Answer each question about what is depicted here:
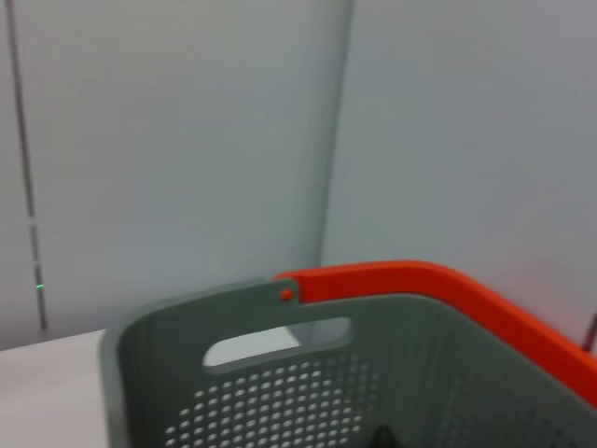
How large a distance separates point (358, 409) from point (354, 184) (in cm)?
29.8

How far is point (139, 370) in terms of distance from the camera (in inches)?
13.49

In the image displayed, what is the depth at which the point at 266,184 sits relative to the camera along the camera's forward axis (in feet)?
2.266

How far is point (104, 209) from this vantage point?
615 mm

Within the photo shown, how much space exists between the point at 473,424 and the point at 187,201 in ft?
1.278

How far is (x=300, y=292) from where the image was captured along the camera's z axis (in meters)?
0.396

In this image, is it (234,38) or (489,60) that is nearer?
(489,60)

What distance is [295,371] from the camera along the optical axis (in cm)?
41.8

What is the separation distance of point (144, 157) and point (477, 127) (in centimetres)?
34.2

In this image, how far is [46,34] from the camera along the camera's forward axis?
51.9cm

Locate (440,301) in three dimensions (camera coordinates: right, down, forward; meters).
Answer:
(0.103, 0.056, 0.428)

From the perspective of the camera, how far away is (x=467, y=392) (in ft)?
1.398

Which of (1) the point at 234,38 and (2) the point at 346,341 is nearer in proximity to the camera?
(2) the point at 346,341

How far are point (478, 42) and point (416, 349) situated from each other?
26.6cm

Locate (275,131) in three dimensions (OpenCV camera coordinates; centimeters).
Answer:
(-3.4, -11.3, 66.6)

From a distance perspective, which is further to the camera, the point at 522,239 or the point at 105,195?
the point at 105,195

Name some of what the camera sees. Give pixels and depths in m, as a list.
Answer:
- orange handle [439, 290]: 0.427 m

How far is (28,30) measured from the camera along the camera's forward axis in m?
0.512
